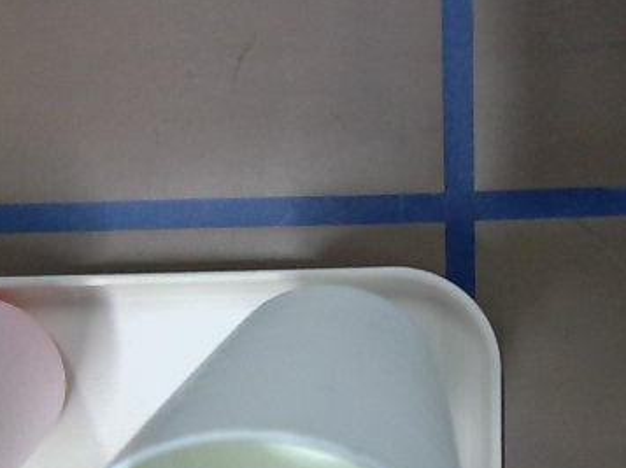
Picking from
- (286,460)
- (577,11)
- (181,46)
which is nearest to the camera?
(286,460)

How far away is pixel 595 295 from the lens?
26.4 cm

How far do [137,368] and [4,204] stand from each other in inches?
2.79

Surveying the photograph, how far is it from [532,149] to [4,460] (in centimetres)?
18.3

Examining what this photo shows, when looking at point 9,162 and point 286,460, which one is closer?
point 286,460

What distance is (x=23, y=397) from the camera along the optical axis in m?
0.253

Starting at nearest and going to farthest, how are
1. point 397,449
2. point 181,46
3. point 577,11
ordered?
1. point 397,449
2. point 577,11
3. point 181,46

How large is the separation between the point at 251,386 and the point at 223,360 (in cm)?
2.2

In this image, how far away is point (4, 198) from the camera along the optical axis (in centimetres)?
28.9

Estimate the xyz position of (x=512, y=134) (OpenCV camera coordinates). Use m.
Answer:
(0.065, -0.033, 0.261)

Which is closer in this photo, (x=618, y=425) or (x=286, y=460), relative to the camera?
(x=286, y=460)

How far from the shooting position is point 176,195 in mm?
280

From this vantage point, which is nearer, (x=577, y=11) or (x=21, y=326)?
(x=577, y=11)

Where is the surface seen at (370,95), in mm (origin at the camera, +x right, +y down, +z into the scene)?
(19, -45, 266)

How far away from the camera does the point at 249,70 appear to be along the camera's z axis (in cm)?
27.0

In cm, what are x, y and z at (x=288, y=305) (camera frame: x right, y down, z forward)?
(-0.6, 1.7, 19.7)

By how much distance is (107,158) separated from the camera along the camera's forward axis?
0.282 m

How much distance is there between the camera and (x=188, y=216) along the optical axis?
280 mm

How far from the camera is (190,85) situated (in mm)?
274

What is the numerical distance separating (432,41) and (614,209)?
0.081 metres

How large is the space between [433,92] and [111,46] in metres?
0.105

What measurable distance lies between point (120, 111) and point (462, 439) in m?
0.159

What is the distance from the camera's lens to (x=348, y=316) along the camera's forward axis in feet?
0.626
